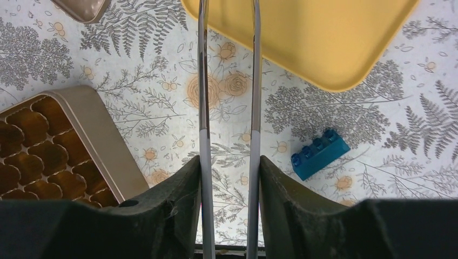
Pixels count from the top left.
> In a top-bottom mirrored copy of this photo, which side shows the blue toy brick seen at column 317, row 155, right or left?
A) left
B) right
B
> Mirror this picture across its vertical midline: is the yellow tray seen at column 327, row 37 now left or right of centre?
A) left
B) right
A
